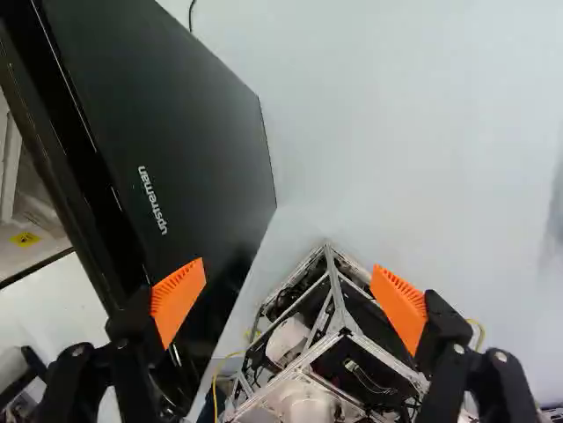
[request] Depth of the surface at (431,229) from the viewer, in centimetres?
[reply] ~102 centimetres
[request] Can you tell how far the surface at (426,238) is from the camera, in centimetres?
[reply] ~104 centimetres
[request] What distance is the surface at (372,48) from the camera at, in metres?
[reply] ~0.78 metres
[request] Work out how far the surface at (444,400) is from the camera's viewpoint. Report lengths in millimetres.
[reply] ~82 millimetres
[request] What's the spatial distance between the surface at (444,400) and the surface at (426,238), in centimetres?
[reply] ~114 centimetres
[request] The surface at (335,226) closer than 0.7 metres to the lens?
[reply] No
